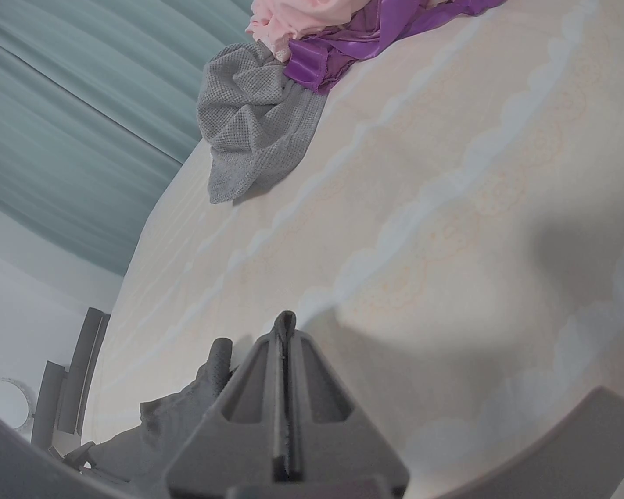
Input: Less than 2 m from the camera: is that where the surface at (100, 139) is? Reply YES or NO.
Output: YES
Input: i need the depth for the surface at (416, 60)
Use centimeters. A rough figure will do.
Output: 13 cm
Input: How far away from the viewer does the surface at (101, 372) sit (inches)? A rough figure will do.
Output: 19 in
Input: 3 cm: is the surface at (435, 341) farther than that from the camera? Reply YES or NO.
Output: YES
